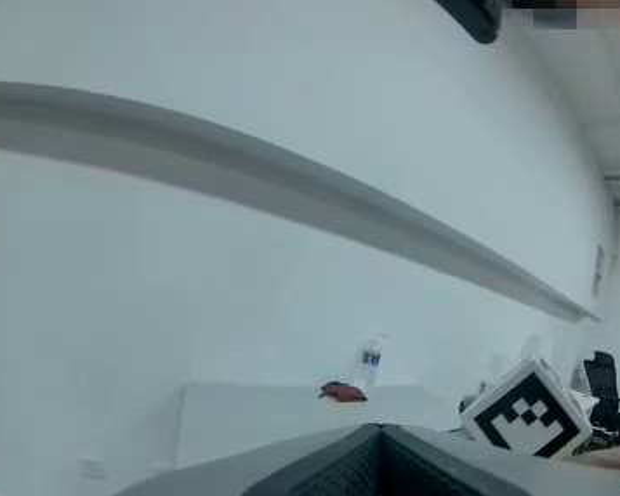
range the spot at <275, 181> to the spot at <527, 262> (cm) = 128.7
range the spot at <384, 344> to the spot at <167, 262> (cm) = 78.8
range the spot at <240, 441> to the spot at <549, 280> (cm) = 181.1
